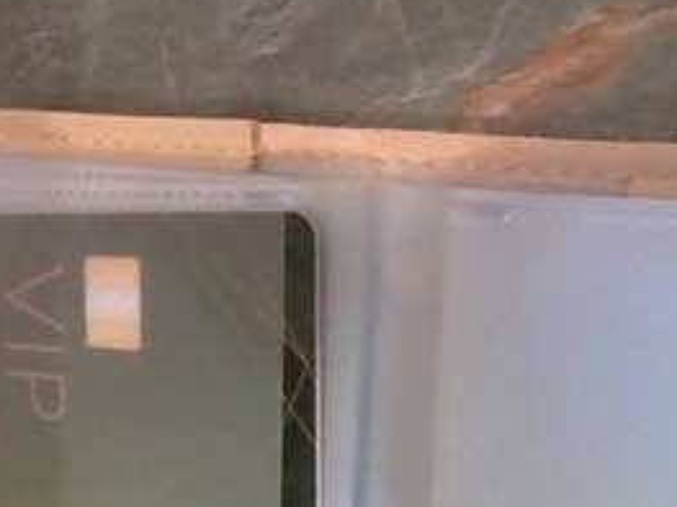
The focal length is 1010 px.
What's the range from the camera to the spot at pixel (408, 253)?
(a) 9.1 in
(b) 4.2 in
Answer: (b)
If I'm looking through this camera, how far away is the spot at pixel (400, 405)?
(a) 4.2 in
(b) 7.8 in
Answer: (a)
The spot at pixel (32, 101) to the spot at pixel (601, 168), how far?
(a) 6.2 in
(b) 3.1 in
Answer: (b)
Is the spot at pixel (32, 101) more in the foreground than the spot at pixel (601, 168)?
(a) Yes
(b) No
Answer: (b)
distance camera the spot at pixel (549, 449)
(a) 3.9 in
(b) 8.3 in
(c) 5.7 in
(d) 2.7 in
Answer: (a)
How far away does the spot at pixel (395, 256) sit from the point where this was shot?
(a) 8.9 in
(b) 4.2 in
Answer: (b)
Camera-to-spot at pixel (456, 222) range?
(a) 4.1 in
(b) 2.8 in
Answer: (a)
